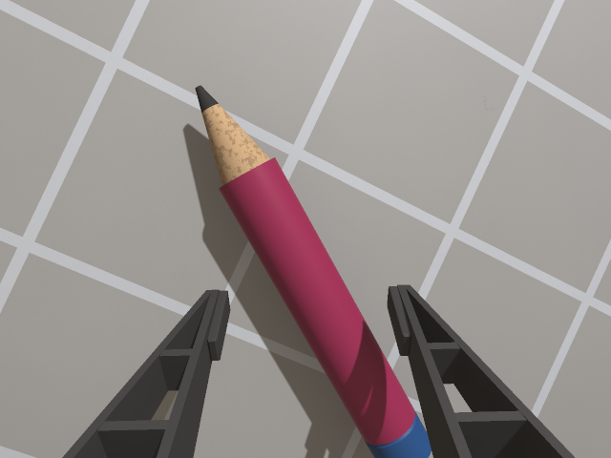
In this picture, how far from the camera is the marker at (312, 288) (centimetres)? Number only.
11.8
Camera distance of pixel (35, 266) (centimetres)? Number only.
12.3
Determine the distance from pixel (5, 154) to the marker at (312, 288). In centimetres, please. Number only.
8.9
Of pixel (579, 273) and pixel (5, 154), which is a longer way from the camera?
pixel (579, 273)
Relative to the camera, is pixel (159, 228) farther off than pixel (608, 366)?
No
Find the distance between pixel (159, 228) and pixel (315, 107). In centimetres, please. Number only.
5.7
